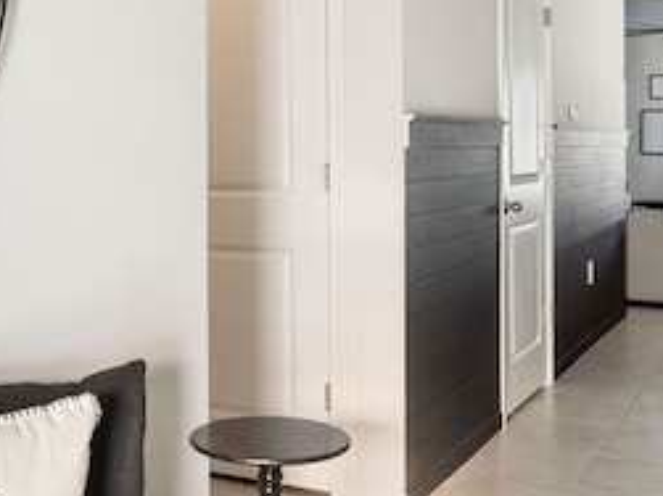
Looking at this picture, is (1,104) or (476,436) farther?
(476,436)

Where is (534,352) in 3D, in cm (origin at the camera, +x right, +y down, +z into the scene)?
(93, 48, 493)

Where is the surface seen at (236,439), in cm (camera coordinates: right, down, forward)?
(-19, 37, 195)

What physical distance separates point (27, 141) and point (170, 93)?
0.44 metres

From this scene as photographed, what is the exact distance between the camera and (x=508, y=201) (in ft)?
14.6

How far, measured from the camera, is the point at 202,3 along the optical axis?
215cm

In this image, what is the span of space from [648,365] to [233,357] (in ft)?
9.29

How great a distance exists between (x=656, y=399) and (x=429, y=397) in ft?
5.82

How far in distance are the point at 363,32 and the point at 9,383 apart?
1992 millimetres

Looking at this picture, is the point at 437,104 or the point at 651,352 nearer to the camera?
the point at 437,104

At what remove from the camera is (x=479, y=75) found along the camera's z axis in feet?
13.0

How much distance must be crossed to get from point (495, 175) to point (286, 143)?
3.57 ft

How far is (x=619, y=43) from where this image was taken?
22.4 ft

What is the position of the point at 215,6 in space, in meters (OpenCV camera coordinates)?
(-0.41, -0.86, 3.50)

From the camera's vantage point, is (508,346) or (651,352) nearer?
(508,346)

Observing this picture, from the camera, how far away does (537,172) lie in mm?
4900

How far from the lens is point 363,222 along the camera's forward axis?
3.34 m

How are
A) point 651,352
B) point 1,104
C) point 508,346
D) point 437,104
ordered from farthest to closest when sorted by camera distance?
point 651,352
point 508,346
point 437,104
point 1,104

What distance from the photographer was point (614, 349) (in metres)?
6.01

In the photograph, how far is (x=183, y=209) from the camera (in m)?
2.11

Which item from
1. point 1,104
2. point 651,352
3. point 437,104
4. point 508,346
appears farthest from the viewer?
point 651,352

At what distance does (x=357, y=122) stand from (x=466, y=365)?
44.6 inches

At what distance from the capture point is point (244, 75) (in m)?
3.49
